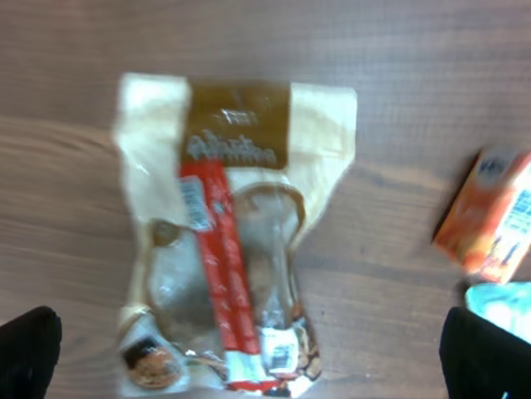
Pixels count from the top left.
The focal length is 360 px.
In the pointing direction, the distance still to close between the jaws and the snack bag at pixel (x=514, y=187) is 11 cm.
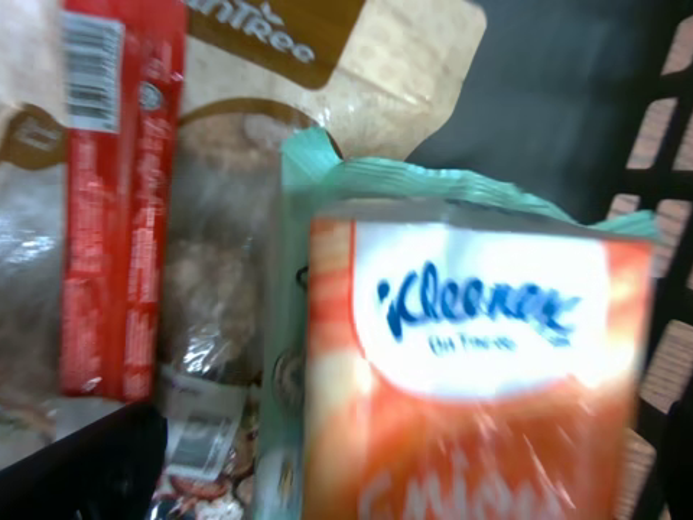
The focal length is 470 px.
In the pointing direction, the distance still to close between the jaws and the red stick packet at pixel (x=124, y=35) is 8 cm.
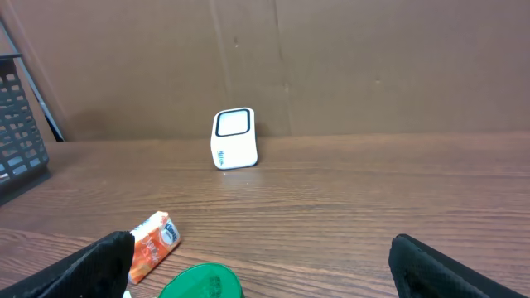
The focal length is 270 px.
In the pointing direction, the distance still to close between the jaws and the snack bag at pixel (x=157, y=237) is 19 cm.
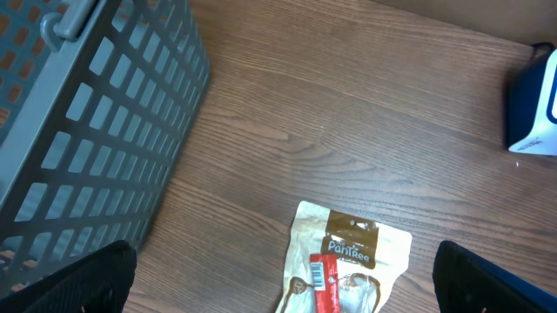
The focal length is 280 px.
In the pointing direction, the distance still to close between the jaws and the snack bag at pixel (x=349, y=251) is 20 cm.
